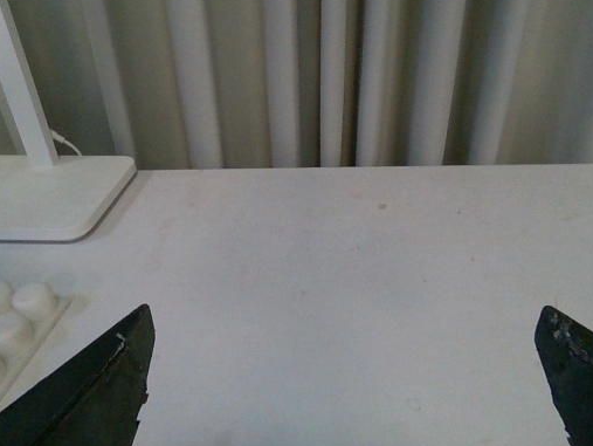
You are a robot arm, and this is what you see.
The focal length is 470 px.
Is the surface at (476, 369) nearer to the point the photo was taken from than the surface at (73, 61)?
Yes.

Is the surface at (331, 157) nearer to the point the photo was taken from than the surface at (29, 76)?
No.

Is the surface at (261, 318) nearer to the point the photo was taken from than the surface at (135, 248)?
Yes.

camera to the surface at (333, 233) distance pls
(Unit: metres) Tell me briefly.
Approximately 0.443 meters.

How far apart are the surface at (29, 76) and the surface at (476, 369) in real space, point to point (metres)? Tell me briefly.
Looks like 0.509 meters.

Next, the distance between the surface at (135, 248) and the surface at (333, 233). (Unit: metres) Tell me briefly.
Roughly 0.185 meters in a straight line.

